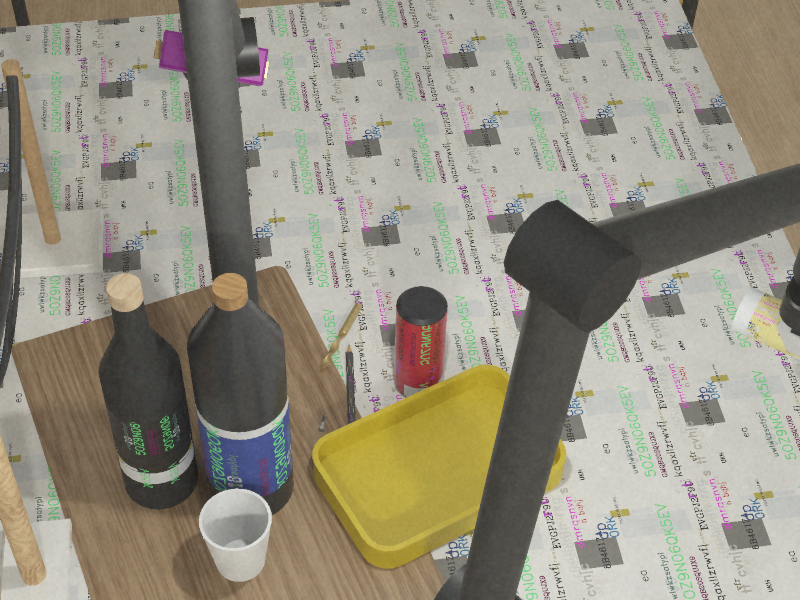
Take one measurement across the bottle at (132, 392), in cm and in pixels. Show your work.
Physical size ~ 7.3 cm
Edges: (104, 397), (183, 384)
Size in pixels = sqrt((183 - 104)**2 + (397 - 384)**2) = 80 px
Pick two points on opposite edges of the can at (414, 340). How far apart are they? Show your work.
Physical size ~ 5.2 cm
Edges: (395, 340), (444, 342)
Size in pixels = sqrt((444 - 395)**2 + (342 - 340)**2) = 49 px
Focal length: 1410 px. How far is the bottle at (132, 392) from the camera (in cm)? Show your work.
Distance from the camera = focal length * physical size / size in pixels = 1410 * 7.3 / 80 = 128.7 cm
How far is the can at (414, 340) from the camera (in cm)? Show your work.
Distance from the camera = focal length * physical size / size in pixels = 1410 * 5.2 / 49 = 149.6 cm
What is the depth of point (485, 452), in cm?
148.0
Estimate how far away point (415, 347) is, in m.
1.456
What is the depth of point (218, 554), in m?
1.331
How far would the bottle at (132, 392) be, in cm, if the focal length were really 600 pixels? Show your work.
Distance from the camera = focal length * physical size / size in pixels = 600 * 7.3 / 80 = 54.8 cm
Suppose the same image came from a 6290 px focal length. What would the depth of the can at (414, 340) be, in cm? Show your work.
Distance from the camera = focal length * physical size / size in pixels = 6290 * 5.2 / 49 = 667.5 cm
